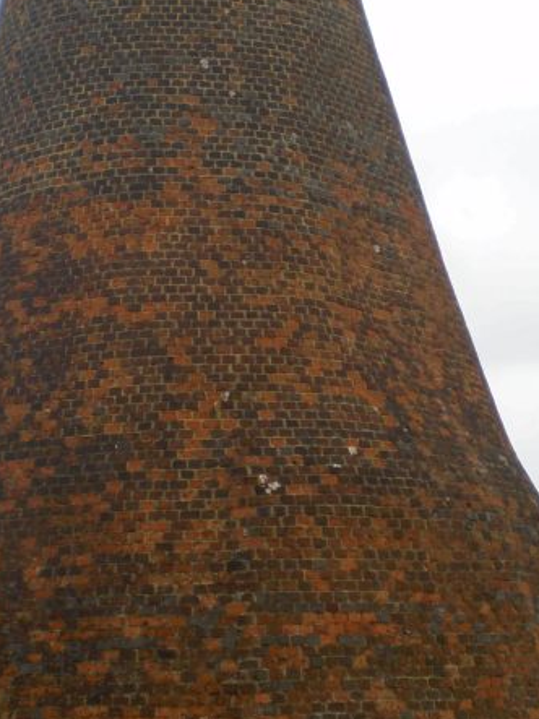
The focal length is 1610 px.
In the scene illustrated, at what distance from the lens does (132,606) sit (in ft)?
37.4

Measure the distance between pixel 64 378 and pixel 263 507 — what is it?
1.87 m

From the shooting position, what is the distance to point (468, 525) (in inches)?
494

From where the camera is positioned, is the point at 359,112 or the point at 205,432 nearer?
the point at 205,432

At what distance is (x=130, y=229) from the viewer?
12.7 metres

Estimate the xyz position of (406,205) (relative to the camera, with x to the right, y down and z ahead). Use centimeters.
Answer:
(120, -136, 1423)

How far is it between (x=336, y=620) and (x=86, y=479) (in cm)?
208

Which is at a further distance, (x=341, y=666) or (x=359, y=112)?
(x=359, y=112)

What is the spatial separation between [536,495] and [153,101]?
15.3 feet

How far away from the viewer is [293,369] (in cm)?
1230

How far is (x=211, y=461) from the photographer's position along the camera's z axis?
465 inches

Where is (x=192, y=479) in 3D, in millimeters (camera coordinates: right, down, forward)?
(-561, 868, 11742)

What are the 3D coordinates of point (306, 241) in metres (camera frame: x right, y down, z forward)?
(0.29, -0.95, 12.96)

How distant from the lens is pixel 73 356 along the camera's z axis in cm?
1234

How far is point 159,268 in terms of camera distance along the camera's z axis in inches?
493

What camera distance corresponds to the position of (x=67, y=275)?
1272 cm

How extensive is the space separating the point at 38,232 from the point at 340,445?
10.1ft

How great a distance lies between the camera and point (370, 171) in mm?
13944

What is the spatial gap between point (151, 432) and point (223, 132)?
2768 millimetres

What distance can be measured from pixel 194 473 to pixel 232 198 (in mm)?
2420

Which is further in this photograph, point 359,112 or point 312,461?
point 359,112
